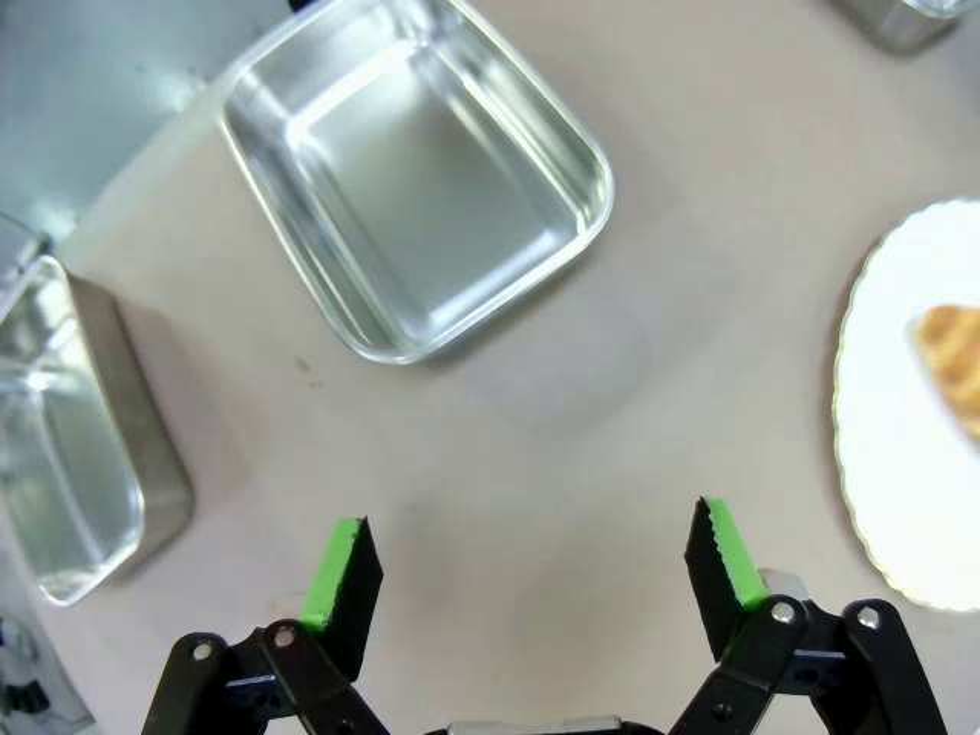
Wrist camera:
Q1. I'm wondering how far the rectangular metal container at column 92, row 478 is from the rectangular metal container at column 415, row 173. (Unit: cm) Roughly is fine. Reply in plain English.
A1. 28 cm

